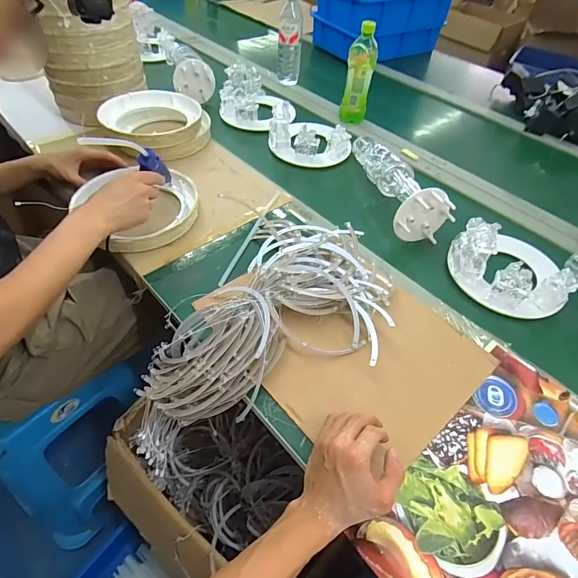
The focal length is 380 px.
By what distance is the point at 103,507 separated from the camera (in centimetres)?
94.2

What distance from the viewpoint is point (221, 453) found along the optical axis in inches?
30.01

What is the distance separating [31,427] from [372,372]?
2.070ft

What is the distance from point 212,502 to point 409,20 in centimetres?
141.7

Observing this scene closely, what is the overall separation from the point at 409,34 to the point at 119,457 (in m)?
1.412

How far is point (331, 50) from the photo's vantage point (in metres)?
1.245

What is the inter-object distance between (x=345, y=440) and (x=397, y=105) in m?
1.277

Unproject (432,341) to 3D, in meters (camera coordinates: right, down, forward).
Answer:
(0.208, 0.076, 0.553)

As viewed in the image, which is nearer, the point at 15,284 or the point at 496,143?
the point at 15,284

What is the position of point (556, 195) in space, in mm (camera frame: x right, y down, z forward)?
(731, -254, 1043)

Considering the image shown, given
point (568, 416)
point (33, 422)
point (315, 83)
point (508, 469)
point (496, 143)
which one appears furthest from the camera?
point (315, 83)

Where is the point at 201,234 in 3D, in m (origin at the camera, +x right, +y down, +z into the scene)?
(-0.157, -0.098, 0.687)

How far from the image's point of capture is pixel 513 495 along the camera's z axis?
0.428m

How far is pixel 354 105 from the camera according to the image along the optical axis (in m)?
0.927

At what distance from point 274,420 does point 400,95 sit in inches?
49.15

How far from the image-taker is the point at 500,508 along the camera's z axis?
1.376ft

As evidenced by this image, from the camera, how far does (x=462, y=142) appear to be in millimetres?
1193

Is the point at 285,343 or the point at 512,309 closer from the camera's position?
the point at 285,343

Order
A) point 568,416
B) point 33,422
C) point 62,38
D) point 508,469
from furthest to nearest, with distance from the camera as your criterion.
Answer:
point 62,38
point 33,422
point 568,416
point 508,469

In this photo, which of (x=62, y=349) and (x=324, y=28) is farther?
(x=324, y=28)

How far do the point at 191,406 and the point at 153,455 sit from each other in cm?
12.2

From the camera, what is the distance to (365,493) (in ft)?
1.228

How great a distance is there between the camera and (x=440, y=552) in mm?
389
